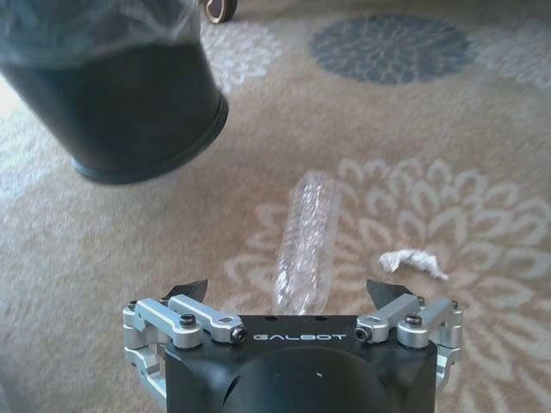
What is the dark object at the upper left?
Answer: A black trash bin
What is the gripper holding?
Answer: Nothing visible
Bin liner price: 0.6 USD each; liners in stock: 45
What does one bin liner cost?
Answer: One bin liner costs 0.6 USD.
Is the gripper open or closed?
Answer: The gripper is open.
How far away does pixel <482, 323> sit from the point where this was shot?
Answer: 13.6 in
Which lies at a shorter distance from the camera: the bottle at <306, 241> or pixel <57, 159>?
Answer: the bottle at <306, 241>
